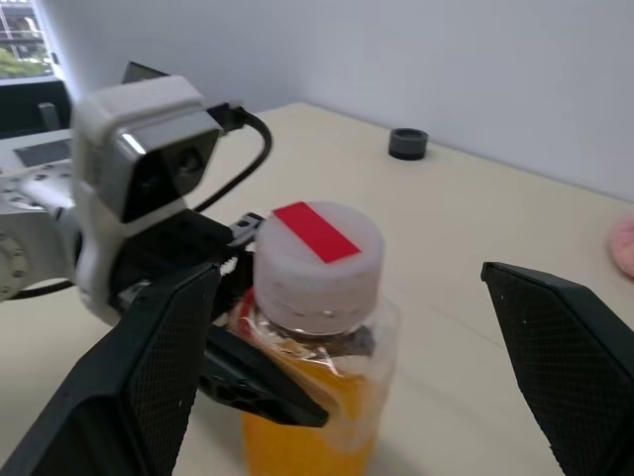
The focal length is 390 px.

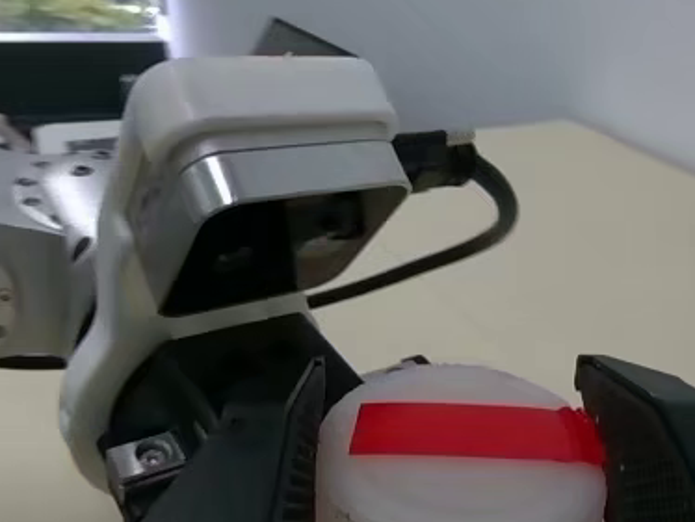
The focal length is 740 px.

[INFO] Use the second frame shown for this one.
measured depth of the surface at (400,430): 9.7 cm.
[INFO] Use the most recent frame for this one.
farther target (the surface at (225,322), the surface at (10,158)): The surface at (10,158).
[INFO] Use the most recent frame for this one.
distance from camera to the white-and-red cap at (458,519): 8.5 cm.
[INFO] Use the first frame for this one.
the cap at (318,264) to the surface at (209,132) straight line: 7.1 cm.
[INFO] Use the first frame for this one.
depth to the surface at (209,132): 14.4 cm.
